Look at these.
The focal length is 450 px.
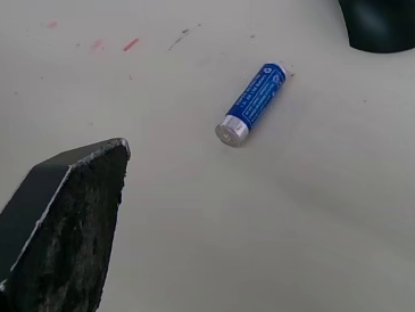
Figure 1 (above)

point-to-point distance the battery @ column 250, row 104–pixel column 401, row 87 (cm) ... 8
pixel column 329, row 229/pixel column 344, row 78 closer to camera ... pixel column 329, row 229
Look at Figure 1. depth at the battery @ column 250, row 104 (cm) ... 21
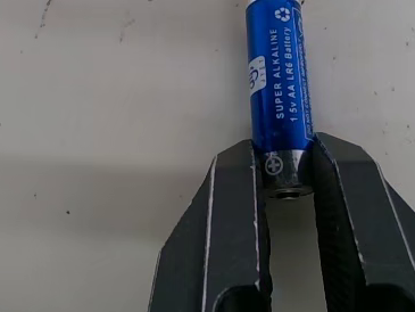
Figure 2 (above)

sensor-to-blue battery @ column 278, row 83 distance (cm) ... 10
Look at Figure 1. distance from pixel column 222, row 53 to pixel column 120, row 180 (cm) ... 16
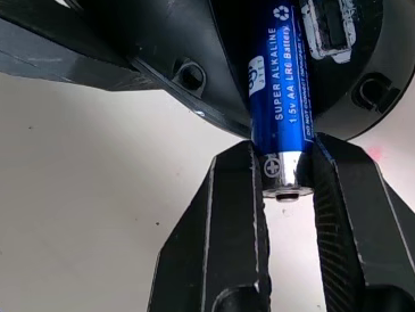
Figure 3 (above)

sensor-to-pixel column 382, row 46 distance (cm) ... 9
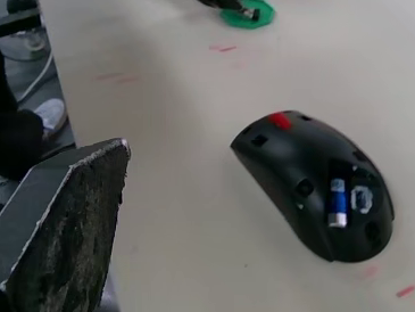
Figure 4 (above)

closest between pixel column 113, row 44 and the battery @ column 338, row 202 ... battery @ column 338, row 202
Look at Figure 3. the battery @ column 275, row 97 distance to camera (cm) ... 9
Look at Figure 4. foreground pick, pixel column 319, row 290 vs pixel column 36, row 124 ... pixel column 319, row 290
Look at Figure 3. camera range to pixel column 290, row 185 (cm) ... 9
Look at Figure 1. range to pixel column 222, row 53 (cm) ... 25
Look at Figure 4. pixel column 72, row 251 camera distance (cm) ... 7
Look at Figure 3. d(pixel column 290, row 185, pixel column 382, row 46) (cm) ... 4
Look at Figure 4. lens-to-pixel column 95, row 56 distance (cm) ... 36
